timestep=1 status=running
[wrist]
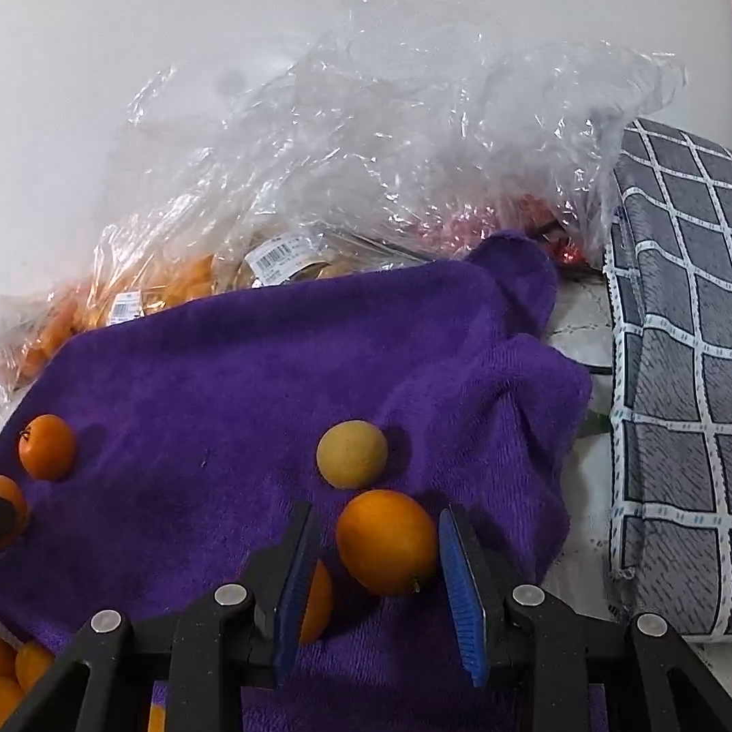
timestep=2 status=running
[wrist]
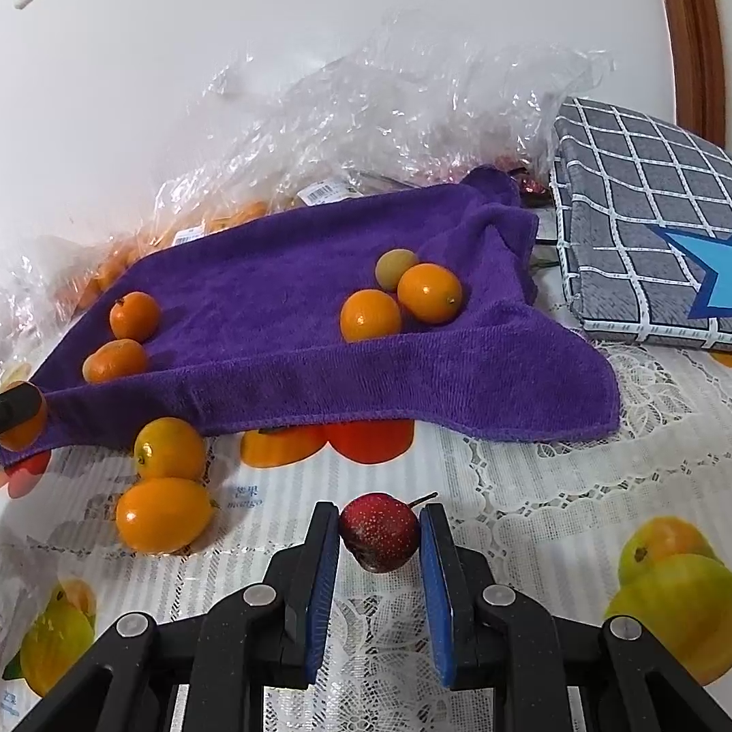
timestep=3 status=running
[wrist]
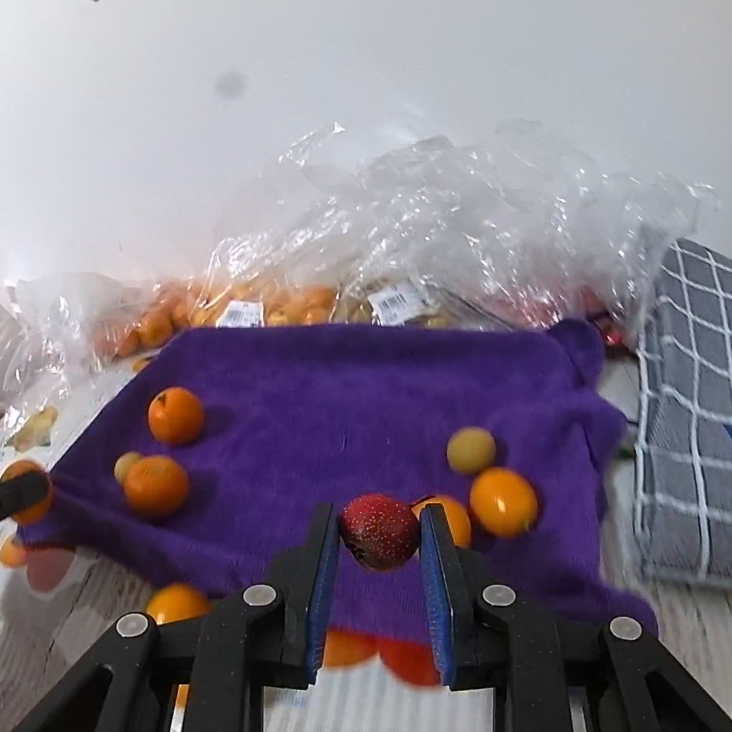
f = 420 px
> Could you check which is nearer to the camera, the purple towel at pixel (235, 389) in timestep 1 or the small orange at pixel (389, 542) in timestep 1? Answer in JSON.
{"value": "small orange"}
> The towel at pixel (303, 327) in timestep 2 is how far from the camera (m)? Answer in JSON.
{"value_m": 0.247}
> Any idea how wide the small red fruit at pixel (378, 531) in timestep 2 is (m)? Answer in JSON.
{"value_m": 0.022}
